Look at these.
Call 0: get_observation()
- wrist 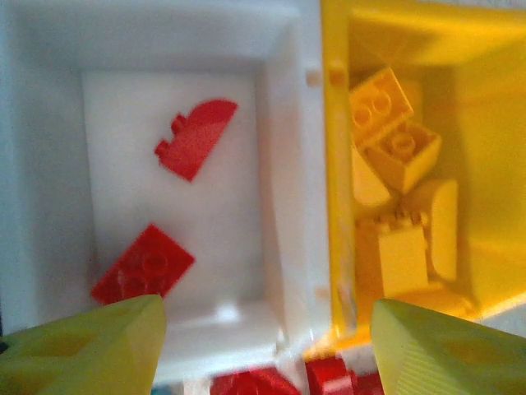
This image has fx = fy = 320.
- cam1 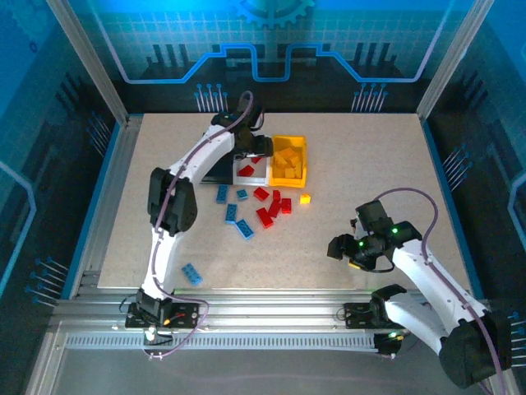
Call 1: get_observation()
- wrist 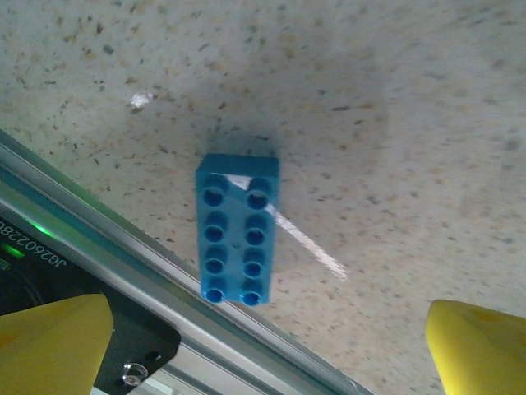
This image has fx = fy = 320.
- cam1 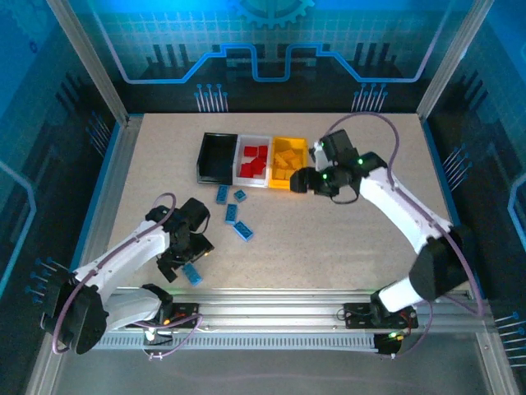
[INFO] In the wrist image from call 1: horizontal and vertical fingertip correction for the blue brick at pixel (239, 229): left: 1 cm, then up: 0 cm
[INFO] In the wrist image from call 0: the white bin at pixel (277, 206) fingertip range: 8 cm
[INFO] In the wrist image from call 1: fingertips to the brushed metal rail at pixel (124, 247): 10 cm
